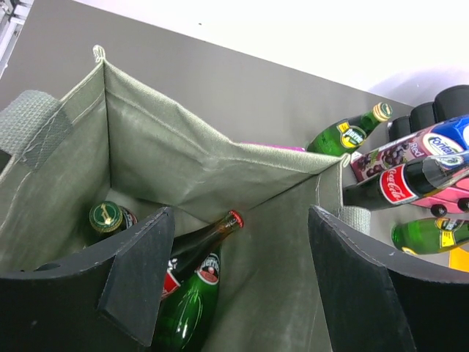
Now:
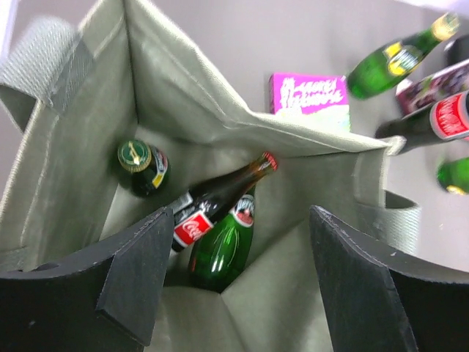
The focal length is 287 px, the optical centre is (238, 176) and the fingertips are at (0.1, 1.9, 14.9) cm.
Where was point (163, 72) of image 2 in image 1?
[144, 131]
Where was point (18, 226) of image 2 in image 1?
out of view
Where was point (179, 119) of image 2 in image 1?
[153, 178]
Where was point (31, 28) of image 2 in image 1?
[18, 98]
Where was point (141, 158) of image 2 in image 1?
[112, 219]
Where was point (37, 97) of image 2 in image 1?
[12, 154]
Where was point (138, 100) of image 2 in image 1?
[112, 164]
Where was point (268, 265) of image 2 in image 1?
[229, 323]
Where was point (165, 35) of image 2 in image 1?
[147, 100]
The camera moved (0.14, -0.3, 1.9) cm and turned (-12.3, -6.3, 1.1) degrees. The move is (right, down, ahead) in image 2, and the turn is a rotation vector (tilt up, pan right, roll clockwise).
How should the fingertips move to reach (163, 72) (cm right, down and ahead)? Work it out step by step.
Same point in image 1: (144, 131)
Lens distortion: small
Corrected for the turn = (144, 131) rotated by (12.3, 6.3, -1.1) degrees = (172, 69)
Shift in x = 172 − 163 = 9 px, too small to triangulate
Depth ≈ 20.5 cm
Right of the camera = (x − centre x) × depth ÷ focal length = (163 − 238) × 20.5 ÷ 287 = -5.4 cm
Down from the camera = (y − centre y) × depth ÷ focal length = (72 − 176) × 20.5 ÷ 287 = -7.4 cm
Offset = (right, down, depth) − fingertips = (-5.4, -7.4, 20.5) − (0.1, 1.9, 14.9) = (-5.5, -9.3, 5.6) cm
Between the fingers? no
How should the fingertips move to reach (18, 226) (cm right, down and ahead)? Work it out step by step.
Same point in image 1: out of view, so can't triangulate
Depth ≈ 16.0 cm
Right of the camera = (x − centre x) × depth ÷ focal length = (18 − 238) × 16.0 ÷ 287 = -12.3 cm
Down from the camera = (y − centre y) × depth ÷ focal length = (226 − 176) × 16.0 ÷ 287 = 2.8 cm
Offset = (right, down, depth) − fingertips = (-12.3, 2.8, 16.0) − (0.1, 1.9, 14.9) = (-12.4, 0.9, 1.1) cm
Between the fingers? no
